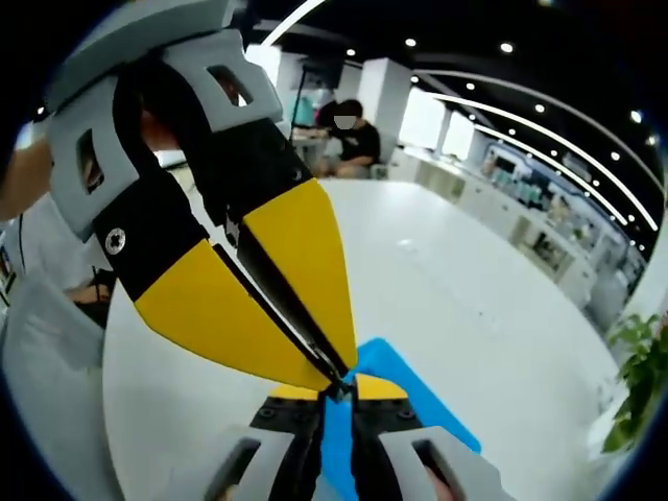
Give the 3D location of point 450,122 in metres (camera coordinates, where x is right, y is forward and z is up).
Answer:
(2.757, 4.040, 3.491)

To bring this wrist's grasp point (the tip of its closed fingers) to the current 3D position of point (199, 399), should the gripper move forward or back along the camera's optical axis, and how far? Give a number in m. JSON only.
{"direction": "forward", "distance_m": 0.043}

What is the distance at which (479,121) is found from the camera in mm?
3918

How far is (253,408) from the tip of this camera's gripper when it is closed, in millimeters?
132

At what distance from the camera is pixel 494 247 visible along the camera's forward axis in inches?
24.46

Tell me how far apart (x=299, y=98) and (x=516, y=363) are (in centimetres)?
190.0

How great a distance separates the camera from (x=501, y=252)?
2.010ft

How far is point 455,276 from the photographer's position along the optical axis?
0.436m

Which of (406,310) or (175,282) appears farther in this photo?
(406,310)

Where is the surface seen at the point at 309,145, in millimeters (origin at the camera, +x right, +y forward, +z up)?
(-273, 1957, 1195)

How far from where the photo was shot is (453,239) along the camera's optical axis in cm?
58.7

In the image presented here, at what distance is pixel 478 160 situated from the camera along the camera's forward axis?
4429 mm

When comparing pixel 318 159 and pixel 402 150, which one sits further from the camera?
pixel 402 150

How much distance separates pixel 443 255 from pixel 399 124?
12.332 feet

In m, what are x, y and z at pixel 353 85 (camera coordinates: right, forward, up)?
(0.298, 3.045, 3.307)

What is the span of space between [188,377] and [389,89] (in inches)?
157.60

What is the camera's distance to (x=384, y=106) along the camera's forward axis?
113.09 inches

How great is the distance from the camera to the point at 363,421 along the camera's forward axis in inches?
2.65

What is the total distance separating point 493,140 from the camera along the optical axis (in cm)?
396.5

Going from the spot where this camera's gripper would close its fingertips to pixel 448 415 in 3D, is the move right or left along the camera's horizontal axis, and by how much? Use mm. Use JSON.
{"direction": "right", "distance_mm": 99}

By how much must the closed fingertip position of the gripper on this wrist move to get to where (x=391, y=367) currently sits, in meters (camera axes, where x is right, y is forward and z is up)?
(0.052, 0.079, -0.042)

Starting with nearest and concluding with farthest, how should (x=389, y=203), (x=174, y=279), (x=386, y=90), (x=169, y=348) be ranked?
(x=174, y=279), (x=169, y=348), (x=389, y=203), (x=386, y=90)

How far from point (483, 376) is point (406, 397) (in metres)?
0.267

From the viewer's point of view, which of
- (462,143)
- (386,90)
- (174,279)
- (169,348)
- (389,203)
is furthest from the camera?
(462,143)

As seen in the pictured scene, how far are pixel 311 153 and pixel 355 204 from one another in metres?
1.704

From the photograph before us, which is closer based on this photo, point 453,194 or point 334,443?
point 334,443

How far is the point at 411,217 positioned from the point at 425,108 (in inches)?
187.38
